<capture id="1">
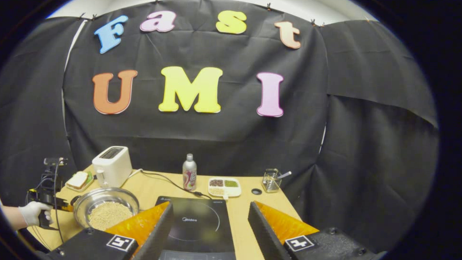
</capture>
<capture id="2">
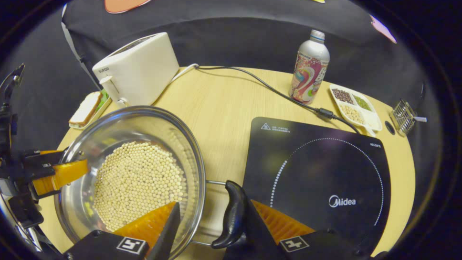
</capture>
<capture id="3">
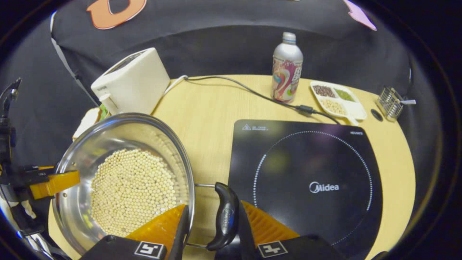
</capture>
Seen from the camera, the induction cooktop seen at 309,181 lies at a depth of 188 mm.
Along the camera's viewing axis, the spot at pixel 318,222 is 141 mm out.
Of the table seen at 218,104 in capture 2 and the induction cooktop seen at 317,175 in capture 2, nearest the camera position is the induction cooktop.
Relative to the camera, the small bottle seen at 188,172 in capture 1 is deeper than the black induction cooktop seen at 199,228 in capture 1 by 261 mm.
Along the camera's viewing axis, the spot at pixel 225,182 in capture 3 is 251 mm out.
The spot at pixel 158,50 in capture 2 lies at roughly 305 mm from the camera.
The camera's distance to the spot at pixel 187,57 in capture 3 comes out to 540 mm.
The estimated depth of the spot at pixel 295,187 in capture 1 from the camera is 1054 mm.
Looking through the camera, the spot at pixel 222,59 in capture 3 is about 547 mm away.
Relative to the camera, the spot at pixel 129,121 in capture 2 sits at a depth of 203 mm.
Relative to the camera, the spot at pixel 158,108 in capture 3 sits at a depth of 411 mm.
